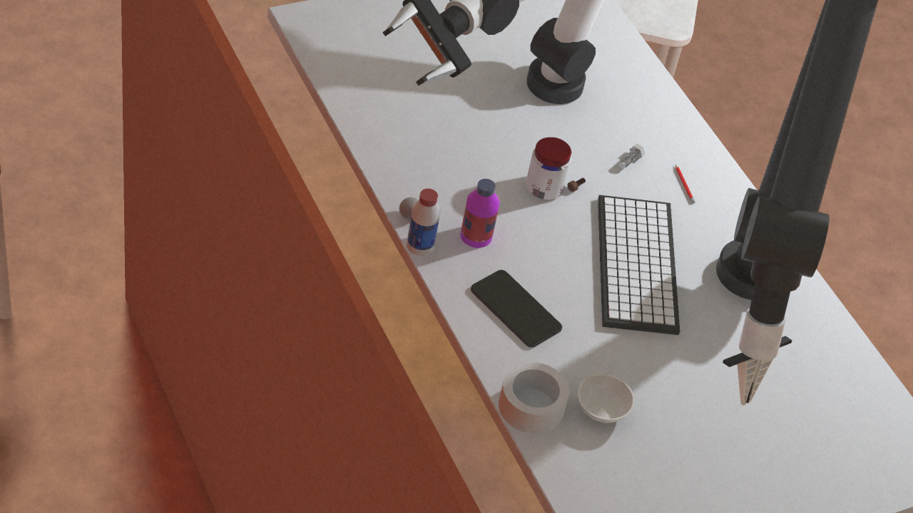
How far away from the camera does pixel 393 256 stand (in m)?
4.012

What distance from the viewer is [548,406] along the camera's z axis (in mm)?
2734

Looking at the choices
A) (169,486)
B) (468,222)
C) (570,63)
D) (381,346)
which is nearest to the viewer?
(381,346)

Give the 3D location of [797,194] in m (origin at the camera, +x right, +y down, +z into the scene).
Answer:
(0.476, -0.086, 2.441)

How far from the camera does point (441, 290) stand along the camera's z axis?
2.933 m

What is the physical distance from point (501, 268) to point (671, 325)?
305mm

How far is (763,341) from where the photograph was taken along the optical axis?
2509 mm

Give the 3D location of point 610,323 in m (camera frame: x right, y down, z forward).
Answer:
(0.256, 0.111, 2.916)

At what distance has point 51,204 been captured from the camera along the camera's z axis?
398.3 cm

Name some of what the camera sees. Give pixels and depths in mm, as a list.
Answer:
- bowl (605, 397): 2818 mm
- phone (516, 308): 2916 mm

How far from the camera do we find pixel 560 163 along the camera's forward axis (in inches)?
119.82

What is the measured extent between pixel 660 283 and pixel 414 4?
630 mm

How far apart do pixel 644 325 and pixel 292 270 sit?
64.4cm

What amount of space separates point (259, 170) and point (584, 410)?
633 millimetres

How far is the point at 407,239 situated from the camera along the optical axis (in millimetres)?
2979

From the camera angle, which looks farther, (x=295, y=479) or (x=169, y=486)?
(x=169, y=486)

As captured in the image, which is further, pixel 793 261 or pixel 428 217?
pixel 428 217

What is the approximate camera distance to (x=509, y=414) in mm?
2747
